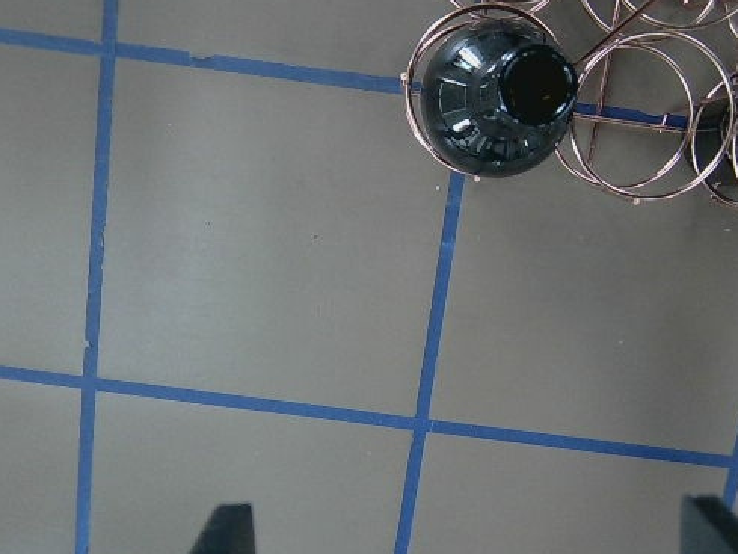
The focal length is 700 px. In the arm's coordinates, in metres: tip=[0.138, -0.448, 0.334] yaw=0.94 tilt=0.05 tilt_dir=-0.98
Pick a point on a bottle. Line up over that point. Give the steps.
Bottle: pixel (500, 86)
Spot straight below the gripper: (436, 274)
Offset right in the image ≈ 0.018 m
Offset up in the image ≈ 0.103 m
Image right, in the arm's axes = (cos(yaw), sin(yaw)) = (cos(0.94), sin(0.94)) = (0.590, 0.808)
Image up, in the arm's axes = (-sin(yaw), cos(yaw)) = (-0.808, 0.590)
Move = offset right · image right + offset up · image up = 0.018 · (0.590, 0.808) + 0.103 · (-0.808, 0.590) = (-0.073, 0.075) m
Target = tip + move = (0.138, -0.448) + (-0.073, 0.075) = (0.065, -0.373) m
Distance to move = √((-0.073)² + 0.075²) = 0.105 m
Lined up before the move (within 0.02 m)? 0.105 ≥ 0.02, so no
